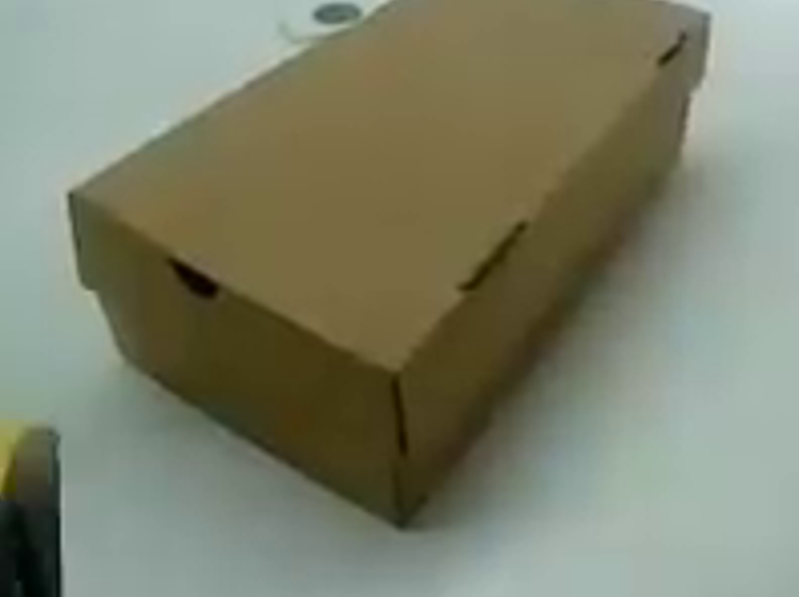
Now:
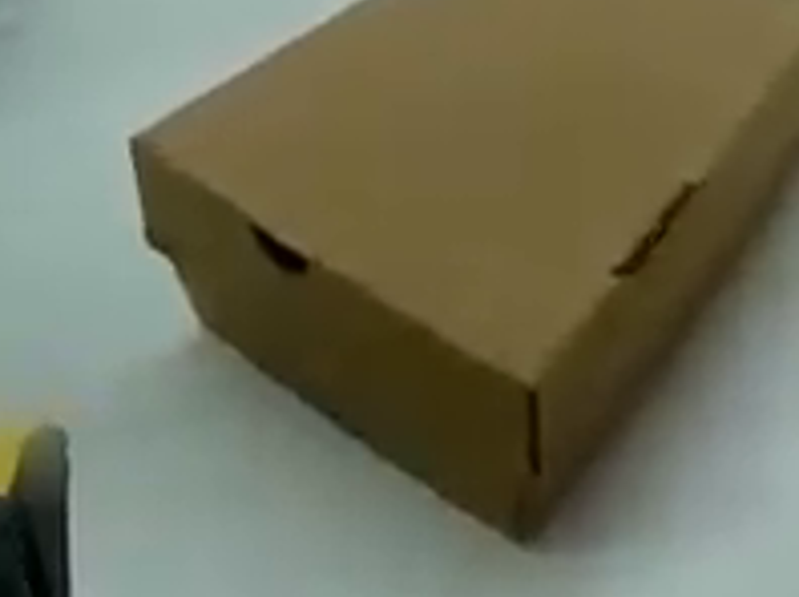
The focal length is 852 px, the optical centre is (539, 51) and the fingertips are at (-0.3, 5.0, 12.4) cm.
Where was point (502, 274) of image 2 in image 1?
[372, 290]
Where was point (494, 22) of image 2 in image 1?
[370, 97]
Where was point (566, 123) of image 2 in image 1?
[425, 176]
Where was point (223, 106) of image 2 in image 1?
[148, 165]
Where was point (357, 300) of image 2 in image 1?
[257, 316]
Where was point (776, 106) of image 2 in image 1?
[602, 162]
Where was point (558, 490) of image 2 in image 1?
[432, 480]
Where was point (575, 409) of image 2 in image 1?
[442, 411]
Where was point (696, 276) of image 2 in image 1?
[541, 303]
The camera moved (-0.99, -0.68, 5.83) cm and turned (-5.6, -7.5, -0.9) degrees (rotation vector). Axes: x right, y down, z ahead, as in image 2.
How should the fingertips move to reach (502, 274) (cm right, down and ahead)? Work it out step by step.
In image 1: (372, 290)
Lens distortion: too large to triangulate
Depth ≈ 20.5 cm
Right of the camera = (x − centre x) × depth ÷ focal length = (502 − 539) × 20.5 ÷ 852 = -0.9 cm
Down from the camera = (y − centre y) × depth ÷ focal length = (274 − 51) × 20.5 ÷ 852 = 5.4 cm
From the fingertips = (right, down, depth) − fingertips = (-0.9, 5.4, 20.5) − (-0.3, 5.0, 12.4) = (-0.6, 0.4, 8.1) cm
Is that point where the fingertips would close? no
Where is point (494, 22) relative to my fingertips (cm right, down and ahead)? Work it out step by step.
In image 1: (370, 97)
Lens distortion: too large to triangulate
Depth ≈ 31.0 cm
Right of the camera = (x − centre x) × depth ÷ focal length = (494 − 539) × 31.0 ÷ 852 = -1.6 cm
Down from the camera = (y − centre y) × depth ÷ focal length = (22 − 51) × 31.0 ÷ 852 = -1.1 cm
From the fingertips = (right, down, depth) − fingertips = (-1.6, -1.1, 31.0) − (-0.3, 5.0, 12.4) = (-1.3, -6.1, 18.6) cm
Is that point where the fingertips would close? no
